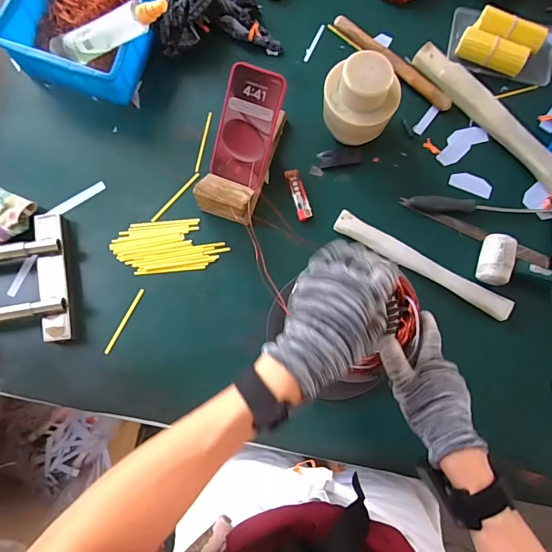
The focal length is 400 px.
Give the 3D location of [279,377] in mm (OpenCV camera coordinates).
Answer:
(3, 85, 332)

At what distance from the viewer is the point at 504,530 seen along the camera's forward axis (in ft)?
1.075

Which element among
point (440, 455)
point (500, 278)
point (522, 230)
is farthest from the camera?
point (522, 230)

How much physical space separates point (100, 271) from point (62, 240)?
0.068m

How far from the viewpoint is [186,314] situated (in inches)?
24.09

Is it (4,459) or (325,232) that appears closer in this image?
(325,232)

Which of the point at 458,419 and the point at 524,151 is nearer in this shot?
the point at 458,419

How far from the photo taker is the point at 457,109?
683 mm

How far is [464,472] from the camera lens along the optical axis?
0.351 metres

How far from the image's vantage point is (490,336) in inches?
24.27

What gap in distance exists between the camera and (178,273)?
24.97 inches

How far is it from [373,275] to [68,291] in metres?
0.464

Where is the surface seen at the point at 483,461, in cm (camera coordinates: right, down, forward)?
(19.3, 17.3, 36.4)

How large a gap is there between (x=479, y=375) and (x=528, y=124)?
41.9cm

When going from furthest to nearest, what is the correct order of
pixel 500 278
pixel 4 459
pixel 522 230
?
pixel 4 459 > pixel 522 230 > pixel 500 278

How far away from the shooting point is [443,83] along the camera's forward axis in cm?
67.7

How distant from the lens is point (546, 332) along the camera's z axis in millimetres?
596

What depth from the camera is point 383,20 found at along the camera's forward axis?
2.376 ft

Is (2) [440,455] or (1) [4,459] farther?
(1) [4,459]

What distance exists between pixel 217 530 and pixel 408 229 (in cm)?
50.6

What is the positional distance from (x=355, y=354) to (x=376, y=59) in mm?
430

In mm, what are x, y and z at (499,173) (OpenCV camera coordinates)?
(362, -165, 652)

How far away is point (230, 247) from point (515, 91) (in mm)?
546
